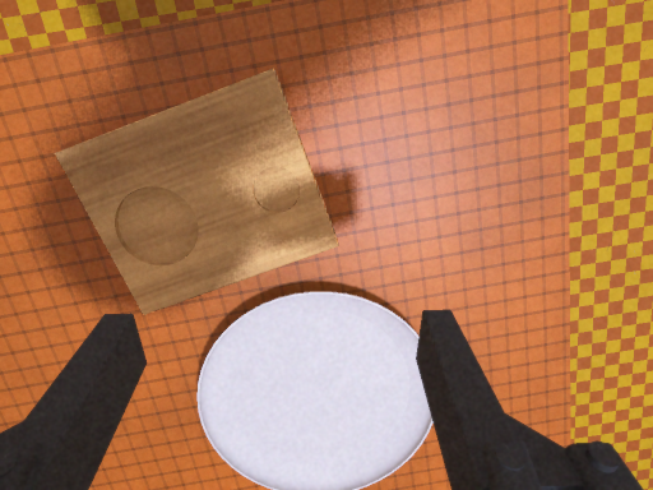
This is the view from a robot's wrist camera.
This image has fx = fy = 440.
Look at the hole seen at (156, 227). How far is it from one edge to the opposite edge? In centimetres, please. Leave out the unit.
4

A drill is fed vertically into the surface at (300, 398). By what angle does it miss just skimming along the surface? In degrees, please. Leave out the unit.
90

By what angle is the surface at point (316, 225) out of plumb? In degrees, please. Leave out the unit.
90

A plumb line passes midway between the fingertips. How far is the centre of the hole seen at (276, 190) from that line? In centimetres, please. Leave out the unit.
2

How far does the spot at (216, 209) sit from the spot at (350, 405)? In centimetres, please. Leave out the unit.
14

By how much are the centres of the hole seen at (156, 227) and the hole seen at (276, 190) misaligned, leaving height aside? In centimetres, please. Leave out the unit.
6

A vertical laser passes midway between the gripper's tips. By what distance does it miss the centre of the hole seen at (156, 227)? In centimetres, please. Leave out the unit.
6

